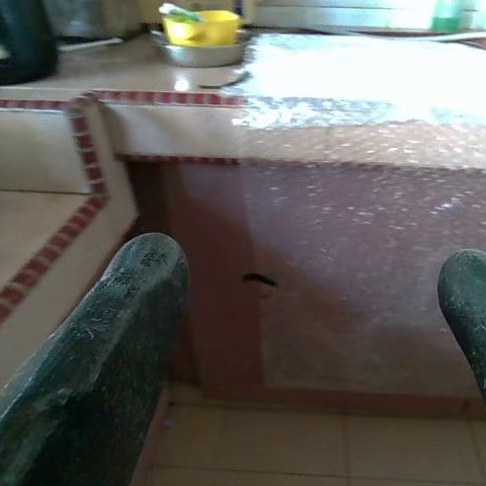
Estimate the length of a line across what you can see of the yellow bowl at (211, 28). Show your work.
Physical size: about 10.4 cm
Edge pixels: (164, 28), (238, 28)
Apparent size = 238 - 164 = 74 px
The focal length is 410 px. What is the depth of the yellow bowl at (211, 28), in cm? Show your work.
Distance = focal length * physical size / apparent size = 410 * 10.4 / 74 = 57.6 cm
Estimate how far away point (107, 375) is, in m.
0.061
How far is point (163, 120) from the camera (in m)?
0.477
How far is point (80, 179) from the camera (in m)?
0.483
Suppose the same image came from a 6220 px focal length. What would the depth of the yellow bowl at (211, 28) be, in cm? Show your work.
Distance = focal length * physical size / apparent size = 6220 * 10.4 / 74 = 874.2 cm
